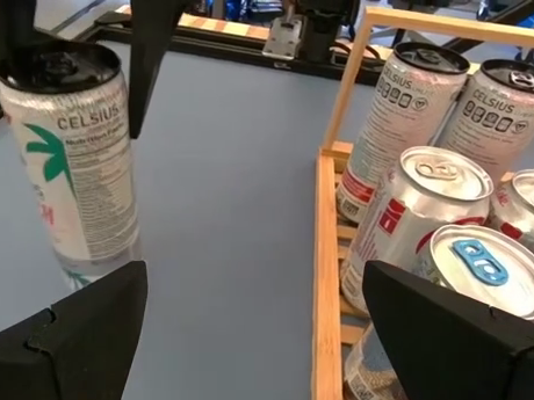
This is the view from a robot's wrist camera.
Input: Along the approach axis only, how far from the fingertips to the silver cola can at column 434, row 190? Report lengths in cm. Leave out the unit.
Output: 11.3
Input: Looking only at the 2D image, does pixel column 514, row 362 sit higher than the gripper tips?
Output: no
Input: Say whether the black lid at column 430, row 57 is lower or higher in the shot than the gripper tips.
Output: higher
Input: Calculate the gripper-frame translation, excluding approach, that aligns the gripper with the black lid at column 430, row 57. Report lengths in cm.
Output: 14.9 to the right, 6.9 up
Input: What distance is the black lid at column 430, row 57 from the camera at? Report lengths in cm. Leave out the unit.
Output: 28.4
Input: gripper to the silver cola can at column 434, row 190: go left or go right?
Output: right
